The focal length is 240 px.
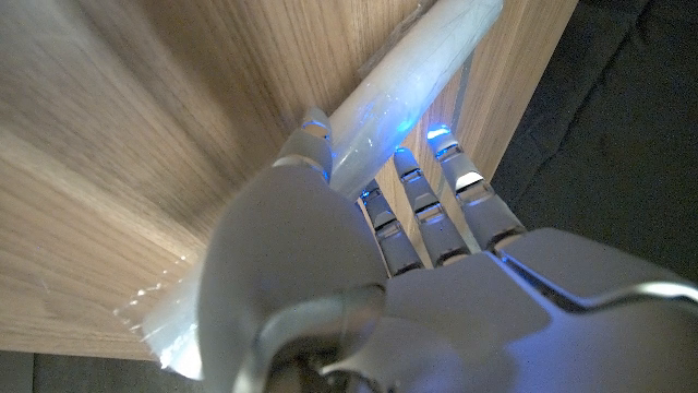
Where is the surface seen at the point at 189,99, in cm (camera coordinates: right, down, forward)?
(-9.3, -5.8, 13.9)

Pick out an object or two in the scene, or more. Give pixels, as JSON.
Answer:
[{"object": "roll", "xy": [404, 93]}]

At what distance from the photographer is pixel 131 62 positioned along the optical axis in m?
0.12

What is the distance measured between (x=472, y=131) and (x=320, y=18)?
13.77 inches

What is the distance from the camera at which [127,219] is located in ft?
0.52

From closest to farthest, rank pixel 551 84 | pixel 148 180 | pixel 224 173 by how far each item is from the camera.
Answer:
1. pixel 148 180
2. pixel 224 173
3. pixel 551 84

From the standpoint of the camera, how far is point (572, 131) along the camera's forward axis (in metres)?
0.57

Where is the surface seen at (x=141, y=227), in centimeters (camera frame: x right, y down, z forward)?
(-14.3, 1.2, 16.6)

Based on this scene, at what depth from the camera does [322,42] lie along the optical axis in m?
0.17

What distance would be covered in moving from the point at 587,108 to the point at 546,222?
37.4cm

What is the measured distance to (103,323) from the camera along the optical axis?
19.3 cm

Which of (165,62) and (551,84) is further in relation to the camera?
(551,84)

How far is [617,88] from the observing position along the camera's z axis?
0.47 meters

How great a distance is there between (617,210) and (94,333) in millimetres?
969

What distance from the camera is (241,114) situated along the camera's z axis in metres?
0.16

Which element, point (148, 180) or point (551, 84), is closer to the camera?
point (148, 180)

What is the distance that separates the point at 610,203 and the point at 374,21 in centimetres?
77.4

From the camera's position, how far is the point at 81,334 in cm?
18.7
